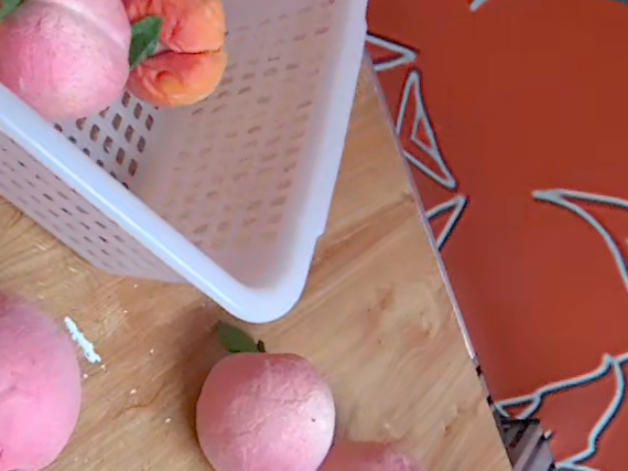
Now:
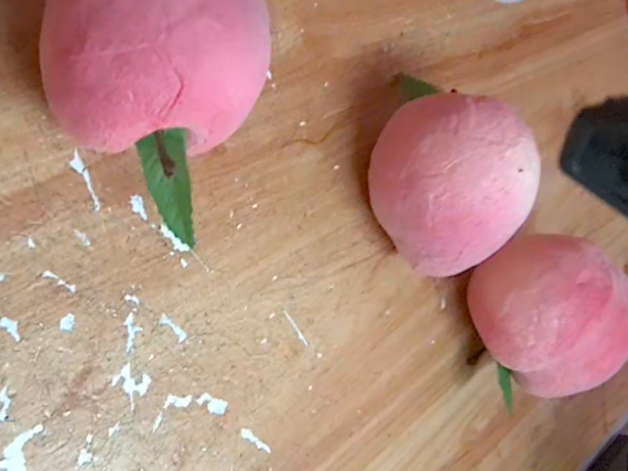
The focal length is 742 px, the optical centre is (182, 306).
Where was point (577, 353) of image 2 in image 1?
out of view
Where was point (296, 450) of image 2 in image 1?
out of view
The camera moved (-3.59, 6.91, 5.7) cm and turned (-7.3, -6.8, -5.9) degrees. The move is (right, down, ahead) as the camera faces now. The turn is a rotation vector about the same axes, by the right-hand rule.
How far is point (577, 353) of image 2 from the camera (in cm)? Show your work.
In image 1: out of view, so can't triangulate
Depth by eye: about 36.1 cm
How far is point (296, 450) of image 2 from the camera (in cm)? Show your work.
In image 1: out of view, so can't triangulate
Depth by eye: about 33.1 cm
